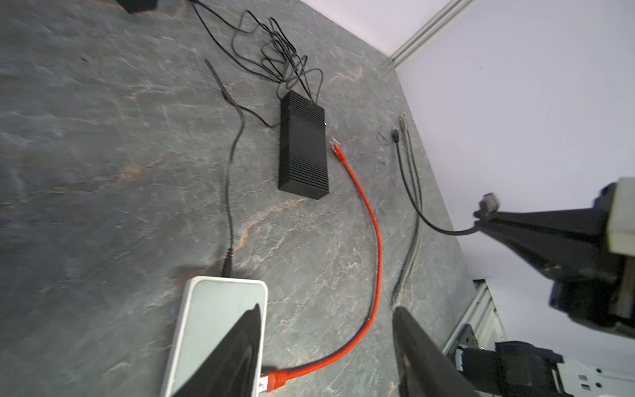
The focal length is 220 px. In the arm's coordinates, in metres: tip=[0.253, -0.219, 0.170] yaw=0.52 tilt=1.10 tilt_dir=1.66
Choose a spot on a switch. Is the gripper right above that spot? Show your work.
Switch: pixel (212, 310)
Where the gripper would land: (215, 322)
Offset right in the image ~ -0.004 m
Offset up in the image ~ 0.008 m
Image right, in the arm's axes = (cos(yaw), sin(yaw)) = (cos(0.52), sin(0.52)) = (0.868, 0.497)
Image up, in the arm's axes = (-sin(yaw), cos(yaw)) = (-0.497, 0.868)
Move = offset right * image right + offset up * image up = -0.004 * (0.868, 0.497) + 0.008 * (-0.497, 0.868) = (-0.007, 0.005) m
New position = tip + move = (0.253, -0.219) + (-0.007, 0.005) = (0.246, -0.214) m
Distance to move = sqrt((-0.007)**2 + 0.005**2) = 0.009 m
Lined up (within 0.02 m)? 0.009 < 0.02, so yes
